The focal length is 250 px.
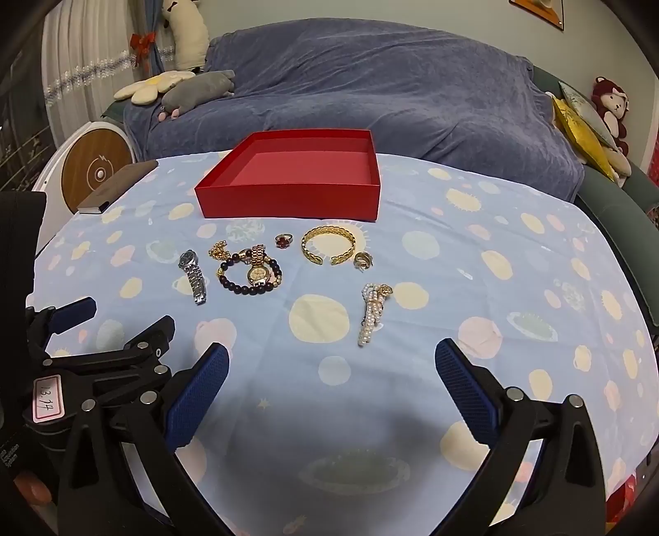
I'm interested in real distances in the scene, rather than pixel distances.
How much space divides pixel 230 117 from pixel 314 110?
35.5cm

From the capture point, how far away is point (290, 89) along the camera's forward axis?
3.400ft

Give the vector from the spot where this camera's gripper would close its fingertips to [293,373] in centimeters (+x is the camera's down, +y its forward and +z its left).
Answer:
(4.4, 5.2, 2.9)

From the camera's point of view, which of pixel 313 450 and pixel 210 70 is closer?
pixel 313 450

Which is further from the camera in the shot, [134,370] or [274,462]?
[274,462]

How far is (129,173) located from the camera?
1.485 feet

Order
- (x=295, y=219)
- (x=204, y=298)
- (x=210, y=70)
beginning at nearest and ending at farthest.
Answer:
(x=204, y=298), (x=295, y=219), (x=210, y=70)

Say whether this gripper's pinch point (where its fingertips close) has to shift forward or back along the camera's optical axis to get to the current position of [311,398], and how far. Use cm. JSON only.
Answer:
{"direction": "forward", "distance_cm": 3.8}

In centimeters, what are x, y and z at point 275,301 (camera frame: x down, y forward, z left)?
(3.1, 23.0, 5.0)

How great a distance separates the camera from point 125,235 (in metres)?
0.31

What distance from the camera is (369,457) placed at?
13.6 centimetres

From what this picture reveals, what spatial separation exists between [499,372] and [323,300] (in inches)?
6.90

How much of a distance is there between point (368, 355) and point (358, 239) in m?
0.14

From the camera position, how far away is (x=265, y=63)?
3.555ft

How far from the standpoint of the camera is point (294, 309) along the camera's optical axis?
8.81 inches

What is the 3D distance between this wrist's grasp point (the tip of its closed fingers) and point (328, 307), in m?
0.10

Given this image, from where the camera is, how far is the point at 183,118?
2.919 feet

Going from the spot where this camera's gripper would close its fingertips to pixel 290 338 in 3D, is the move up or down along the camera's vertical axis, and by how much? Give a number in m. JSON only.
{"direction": "down", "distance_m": 0.022}

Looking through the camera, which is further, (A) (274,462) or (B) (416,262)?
(B) (416,262)

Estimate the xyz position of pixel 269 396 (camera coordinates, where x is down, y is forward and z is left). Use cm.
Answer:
(9.5, 16.8, 4.4)

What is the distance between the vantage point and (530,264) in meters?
0.26

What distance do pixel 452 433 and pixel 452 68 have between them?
1.49m

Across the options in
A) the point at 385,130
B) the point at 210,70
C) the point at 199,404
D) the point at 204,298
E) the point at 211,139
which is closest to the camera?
the point at 199,404

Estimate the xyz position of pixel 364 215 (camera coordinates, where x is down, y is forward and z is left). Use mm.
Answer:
(-63, 305, -42)

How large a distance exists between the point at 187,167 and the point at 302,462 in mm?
565

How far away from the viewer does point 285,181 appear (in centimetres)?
38.9

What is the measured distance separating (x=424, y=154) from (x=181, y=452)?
0.97m
